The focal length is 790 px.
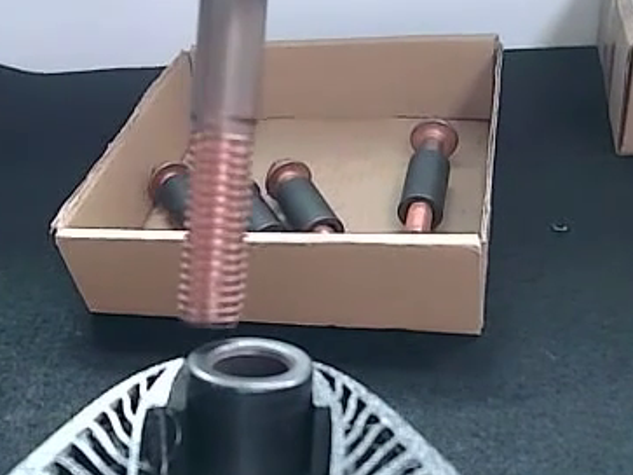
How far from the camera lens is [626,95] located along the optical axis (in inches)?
13.83

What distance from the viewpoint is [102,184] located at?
32.9cm

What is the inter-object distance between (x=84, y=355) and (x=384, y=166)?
0.536 feet

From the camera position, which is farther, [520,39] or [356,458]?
[520,39]

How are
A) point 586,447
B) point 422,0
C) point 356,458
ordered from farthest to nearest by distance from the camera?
point 422,0
point 586,447
point 356,458

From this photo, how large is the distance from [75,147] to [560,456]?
1.095 feet

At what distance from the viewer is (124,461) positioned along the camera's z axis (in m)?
0.102

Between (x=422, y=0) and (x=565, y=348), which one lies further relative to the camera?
(x=422, y=0)

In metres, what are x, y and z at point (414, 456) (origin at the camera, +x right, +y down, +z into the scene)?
(0.013, 0.029, 0.105)

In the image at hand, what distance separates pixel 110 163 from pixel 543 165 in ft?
0.638

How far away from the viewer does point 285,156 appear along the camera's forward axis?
39.7cm

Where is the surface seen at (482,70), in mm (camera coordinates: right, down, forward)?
(77, -78, 383)

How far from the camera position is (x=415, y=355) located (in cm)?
28.6

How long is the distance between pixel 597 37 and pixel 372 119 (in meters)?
0.147

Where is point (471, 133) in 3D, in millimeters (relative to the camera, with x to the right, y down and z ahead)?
(74, -49, 386)

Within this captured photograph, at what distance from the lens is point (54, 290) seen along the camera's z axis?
1.170 ft

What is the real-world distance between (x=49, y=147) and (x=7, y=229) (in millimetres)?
82

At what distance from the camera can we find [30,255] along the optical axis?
1.264 feet

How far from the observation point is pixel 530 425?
254 mm

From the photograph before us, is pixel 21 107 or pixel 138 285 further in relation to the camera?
pixel 21 107

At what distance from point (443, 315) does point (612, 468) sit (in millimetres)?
71

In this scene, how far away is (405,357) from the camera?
28.6 centimetres

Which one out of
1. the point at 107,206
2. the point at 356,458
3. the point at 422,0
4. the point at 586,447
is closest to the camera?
the point at 356,458
